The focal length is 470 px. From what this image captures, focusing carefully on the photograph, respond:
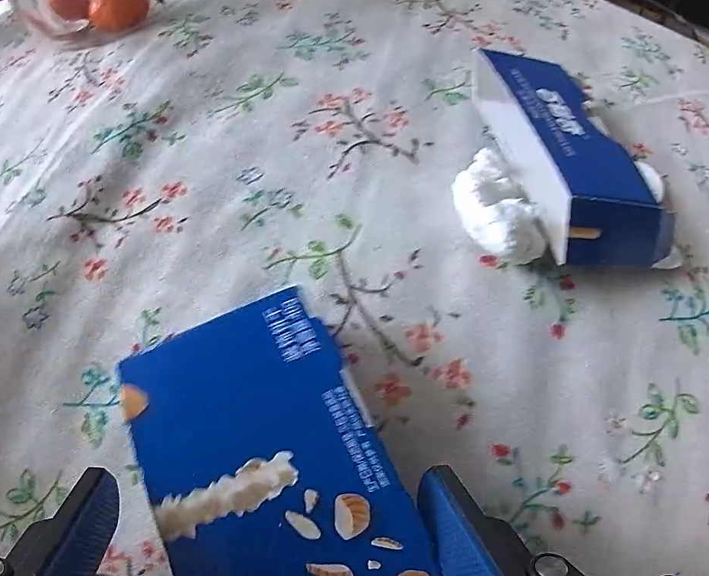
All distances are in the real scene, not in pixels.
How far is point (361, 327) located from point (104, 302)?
3.61 inches

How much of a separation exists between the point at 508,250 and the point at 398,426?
0.06 m

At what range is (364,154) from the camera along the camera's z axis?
186 mm

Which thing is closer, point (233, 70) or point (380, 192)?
point (380, 192)

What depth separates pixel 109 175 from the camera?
18.0 centimetres

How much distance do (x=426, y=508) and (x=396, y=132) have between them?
14.7 centimetres

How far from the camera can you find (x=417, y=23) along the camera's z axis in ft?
0.78

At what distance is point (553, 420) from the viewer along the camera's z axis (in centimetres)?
13.4

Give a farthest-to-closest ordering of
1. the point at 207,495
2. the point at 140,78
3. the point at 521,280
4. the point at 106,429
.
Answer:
the point at 140,78 > the point at 521,280 > the point at 106,429 > the point at 207,495

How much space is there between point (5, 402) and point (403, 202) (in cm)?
16.3

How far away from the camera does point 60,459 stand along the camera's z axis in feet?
0.41

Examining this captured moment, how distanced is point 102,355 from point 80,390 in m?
0.01

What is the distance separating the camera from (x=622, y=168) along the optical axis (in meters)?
0.15

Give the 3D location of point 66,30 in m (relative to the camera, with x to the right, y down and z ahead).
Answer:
(-0.153, -0.156, 0.204)

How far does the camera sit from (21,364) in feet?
0.45

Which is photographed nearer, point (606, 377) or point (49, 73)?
point (606, 377)

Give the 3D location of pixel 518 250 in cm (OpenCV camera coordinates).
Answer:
(5.3, -1.3, 14.5)

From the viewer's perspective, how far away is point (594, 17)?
259 mm

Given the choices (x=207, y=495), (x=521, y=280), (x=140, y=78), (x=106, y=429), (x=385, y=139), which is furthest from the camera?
(x=140, y=78)

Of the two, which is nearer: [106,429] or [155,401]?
[155,401]

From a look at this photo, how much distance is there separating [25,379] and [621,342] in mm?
211

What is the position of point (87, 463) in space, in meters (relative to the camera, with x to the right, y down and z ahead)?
(-0.083, 0.055, 0.124)

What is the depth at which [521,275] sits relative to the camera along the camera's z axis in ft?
0.52
